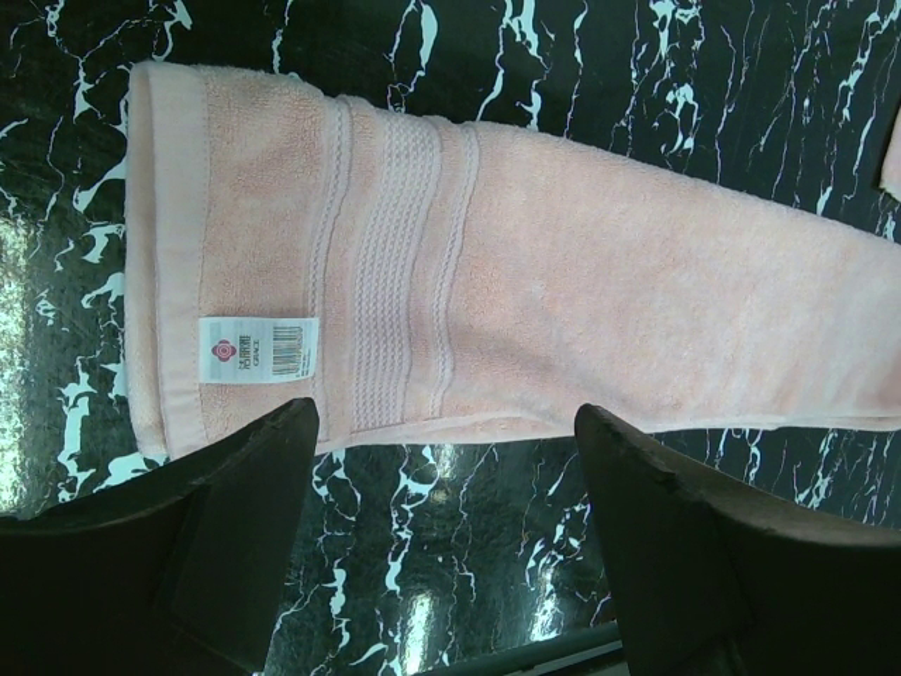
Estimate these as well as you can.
Judging from the image, the small white label is about 4.8 centimeters long.
Side to side, the width of the small white label is about 2.8 centimeters.
Along the camera's viewing axis, the towel at pixel (499, 278) is 28.6 centimeters out.
